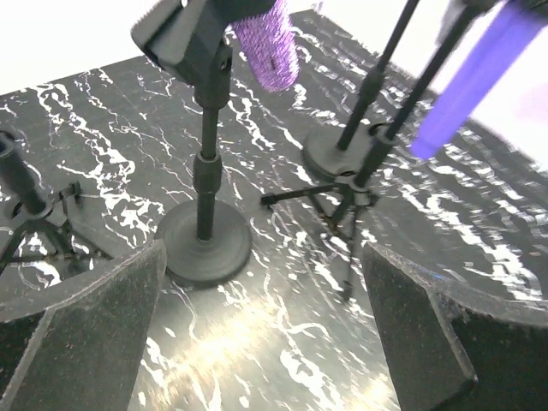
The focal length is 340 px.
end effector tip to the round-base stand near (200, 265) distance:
219 millimeters.
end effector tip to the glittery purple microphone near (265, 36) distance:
145 millimeters.
